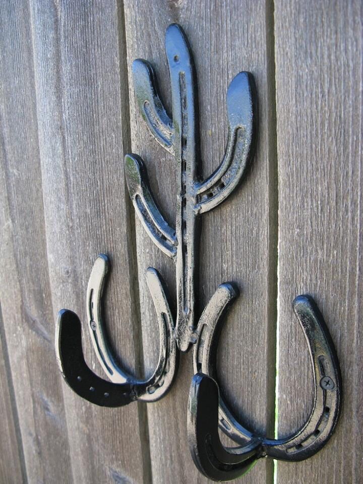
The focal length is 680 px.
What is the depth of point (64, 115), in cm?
70.2
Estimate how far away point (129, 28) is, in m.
0.63
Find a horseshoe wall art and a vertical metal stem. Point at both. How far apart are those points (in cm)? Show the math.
Horseshoe wall art: at (186, 288), depth: about 61.2 cm
Vertical metal stem: at (183, 175), depth: about 60.0 cm
Offset in the image plane: about 10.1 cm
Depth offset = 61.2 - 60.0 = 1.2 cm
Straight-line distance = sqrt(offset in the image plane^2 + depth offset^2) = sqrt(10.1^2 + 1.2^2) = 10.2 cm
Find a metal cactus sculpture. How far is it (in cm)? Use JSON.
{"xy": [185, 165], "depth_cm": 59.7}
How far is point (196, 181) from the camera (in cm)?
59.3
